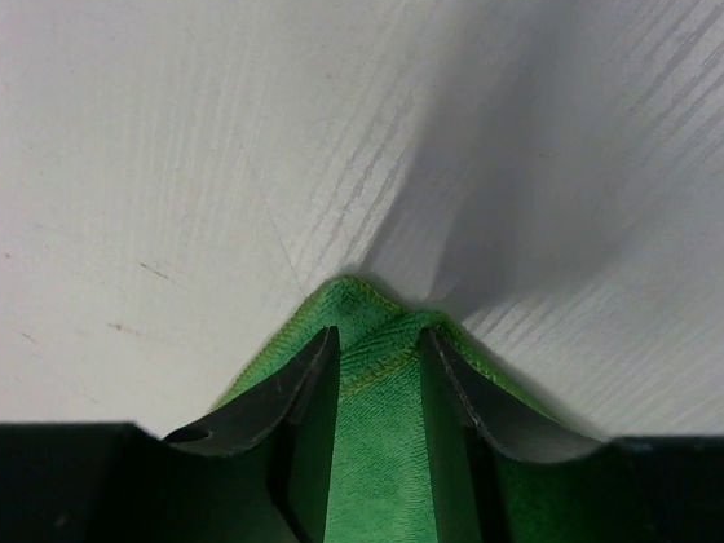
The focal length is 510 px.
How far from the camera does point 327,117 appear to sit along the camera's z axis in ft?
0.404

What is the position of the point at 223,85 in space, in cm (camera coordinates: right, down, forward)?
(-3.4, -4.6, 12.7)

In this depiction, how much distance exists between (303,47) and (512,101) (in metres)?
0.048

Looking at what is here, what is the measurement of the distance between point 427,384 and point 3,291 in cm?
18.6

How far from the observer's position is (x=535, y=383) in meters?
0.150

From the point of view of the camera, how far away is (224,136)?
0.446ft

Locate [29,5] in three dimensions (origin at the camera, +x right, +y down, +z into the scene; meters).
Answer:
(-0.084, -0.067, 0.133)

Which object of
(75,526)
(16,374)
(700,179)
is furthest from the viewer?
(16,374)

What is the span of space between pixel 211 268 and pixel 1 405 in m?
0.203

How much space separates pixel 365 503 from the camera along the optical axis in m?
0.203

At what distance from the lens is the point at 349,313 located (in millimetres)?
151

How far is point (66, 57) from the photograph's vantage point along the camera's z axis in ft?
0.452

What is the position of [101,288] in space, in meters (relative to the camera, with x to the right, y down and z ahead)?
(-0.097, 0.007, 0.192)

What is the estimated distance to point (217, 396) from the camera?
0.209 m

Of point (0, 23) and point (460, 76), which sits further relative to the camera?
point (0, 23)

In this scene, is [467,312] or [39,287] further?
[39,287]

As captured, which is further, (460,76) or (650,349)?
(650,349)

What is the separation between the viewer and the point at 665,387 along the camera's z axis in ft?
0.446

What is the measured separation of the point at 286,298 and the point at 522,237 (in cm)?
7.6

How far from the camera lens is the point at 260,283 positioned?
0.535 ft

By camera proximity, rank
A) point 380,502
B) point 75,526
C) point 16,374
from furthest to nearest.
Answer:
point 16,374 > point 380,502 > point 75,526

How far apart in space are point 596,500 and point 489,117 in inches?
3.55

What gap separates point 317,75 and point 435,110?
2.8cm
